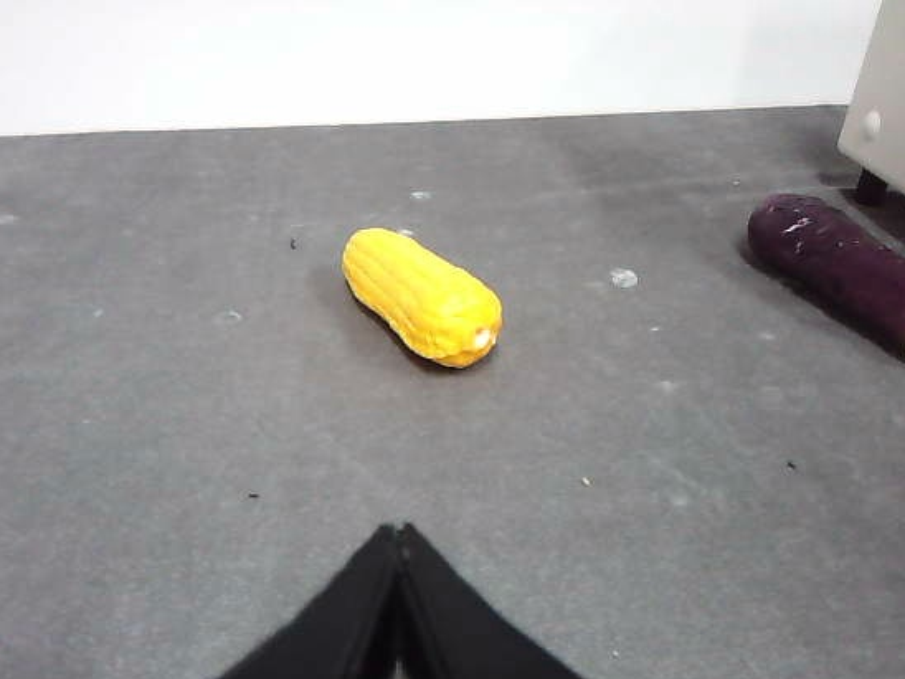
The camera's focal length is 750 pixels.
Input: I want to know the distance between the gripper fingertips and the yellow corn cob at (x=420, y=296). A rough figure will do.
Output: About 250 mm
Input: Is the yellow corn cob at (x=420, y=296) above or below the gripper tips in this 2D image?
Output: Above
